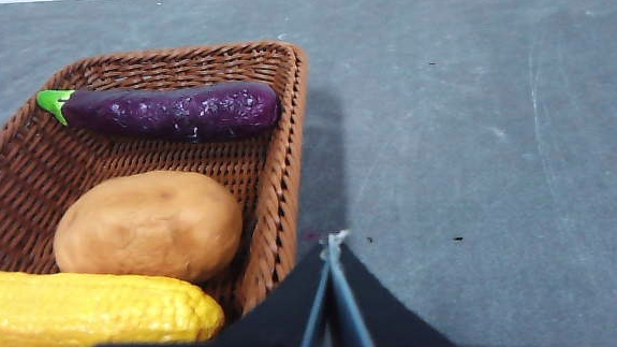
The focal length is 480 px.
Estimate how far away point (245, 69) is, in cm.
38.2
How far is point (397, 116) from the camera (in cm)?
40.3
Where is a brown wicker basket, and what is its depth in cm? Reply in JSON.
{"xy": [42, 164], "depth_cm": 31.1}
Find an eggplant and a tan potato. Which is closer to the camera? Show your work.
Eggplant: pixel (228, 111), depth ≈ 29.9 cm
Tan potato: pixel (166, 223), depth ≈ 22.3 cm
Comparison: 22.3 < 29.9
Answer: tan potato
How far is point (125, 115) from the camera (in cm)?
30.7
